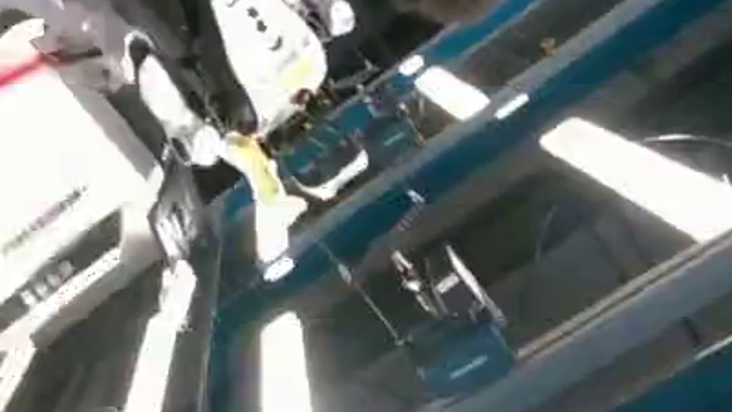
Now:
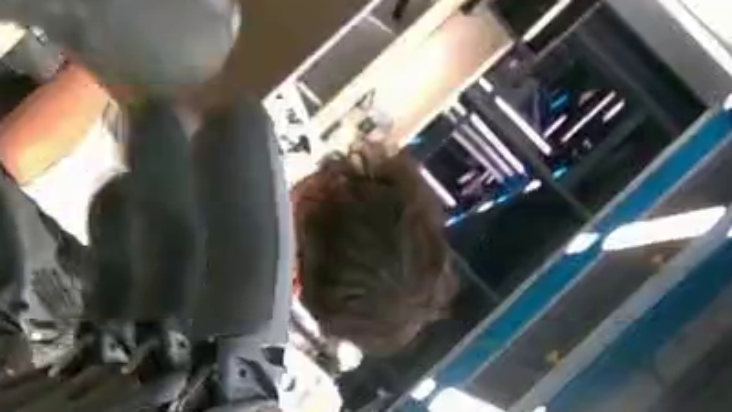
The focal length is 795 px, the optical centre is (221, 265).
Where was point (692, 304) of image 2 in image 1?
[707, 0]
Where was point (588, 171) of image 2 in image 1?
out of view
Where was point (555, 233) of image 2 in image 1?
out of view
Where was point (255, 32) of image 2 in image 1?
out of view
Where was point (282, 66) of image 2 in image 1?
out of view
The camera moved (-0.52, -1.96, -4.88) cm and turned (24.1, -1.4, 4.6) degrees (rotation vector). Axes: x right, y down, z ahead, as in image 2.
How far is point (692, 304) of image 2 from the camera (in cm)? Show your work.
In image 1: (707, 0)
Lens distortion: small
Corrected for the turn = (707, 0) rotated by (-24.1, 1.4, -4.6) degrees = (697, 305)
Shift in x = 697 - 692 = 5 px, too small to triangulate
Depth by eye ≈ 389.2 cm
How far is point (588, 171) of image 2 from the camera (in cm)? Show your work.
In image 1: out of view, so can't triangulate
Depth by eye ≈ 541.9 cm
